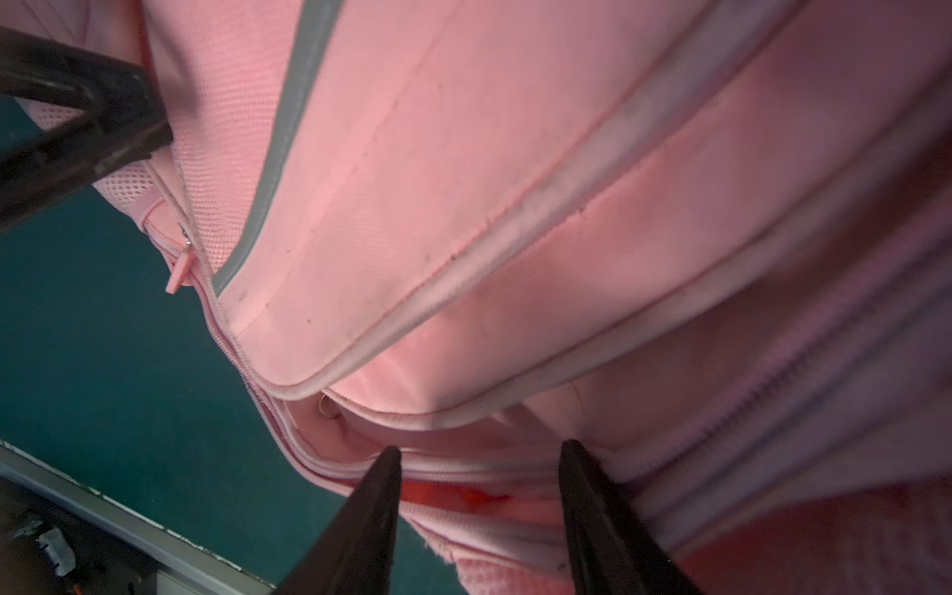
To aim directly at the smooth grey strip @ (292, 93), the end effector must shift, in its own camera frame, up.
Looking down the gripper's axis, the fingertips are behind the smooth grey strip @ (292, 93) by 2.9 cm.
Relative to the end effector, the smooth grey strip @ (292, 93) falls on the left.
